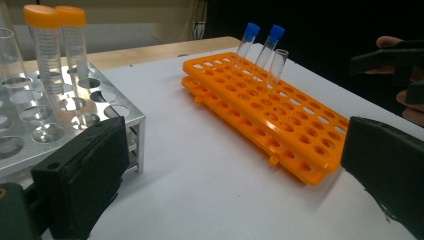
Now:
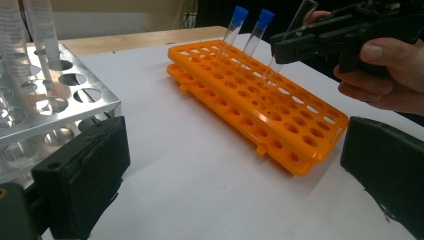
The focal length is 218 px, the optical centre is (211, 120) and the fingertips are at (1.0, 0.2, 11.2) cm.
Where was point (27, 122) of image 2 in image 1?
[65, 137]
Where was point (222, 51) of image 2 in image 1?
[234, 63]
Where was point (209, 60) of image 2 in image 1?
[222, 73]
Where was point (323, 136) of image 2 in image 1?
[334, 146]
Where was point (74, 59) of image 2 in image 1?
[101, 77]
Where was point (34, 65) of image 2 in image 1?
[66, 83]
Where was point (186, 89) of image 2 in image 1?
[200, 101]
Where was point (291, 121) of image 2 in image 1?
[303, 131]
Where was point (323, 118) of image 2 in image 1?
[334, 128]
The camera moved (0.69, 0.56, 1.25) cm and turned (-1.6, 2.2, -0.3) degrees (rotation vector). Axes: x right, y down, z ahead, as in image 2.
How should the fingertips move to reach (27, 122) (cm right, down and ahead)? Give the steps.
Same point in image 1: (65, 137)
Lens distortion: small
Without the rotation = (65, 137) rotated by (1.6, -2.2, 0.3) degrees = (53, 130)
Parallax in x = 53 - 27 = 26 px
Pixels from centre = 53 - 211 = -158 px
Depth = (focal length * move right - pixels from centre * move ahead) / parallax = (218 * 0.69 - (-158) * 1.25) / 26 = (150.42 - (-197.5)) / 26 = 347.92 / 26 = 13.4 cm
Right of the camera ≈ -11.5 cm
Down from the camera ≈ 0.2 cm
Offset = (right, down, depth) - fingertips = (-11.5, 0.2, 13.4) - (1.0, 0.2, 11.2) = (-12.5, 0.0, 2.2) cm
Between the fingers? no
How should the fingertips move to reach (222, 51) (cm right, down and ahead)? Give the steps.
Same point in image 1: (234, 63)
Lens distortion: small
Without the rotation = (234, 63) rotated by (1.6, -2.2, 0.3) degrees = (226, 57)
Parallax in y = 57 - 51 = 6 px, too small to triangulate
Depth by eye ≈ 31.1 cm
Right of the camera = (x - centre x) * depth / focal length = (222 - 211) * 31.1 / 218 = 1.6 cm
Down from the camera = (y - centre y) * depth / focal length = (51 - 120) * 31.1 / 218 = -9.8 cm
Offset = (right, down, depth) - fingertips = (1.6, -9.8, 31.1) - (1.0, 0.2, 11.2) = (0.6, -10.0, 19.9) cm
Between the fingers? no
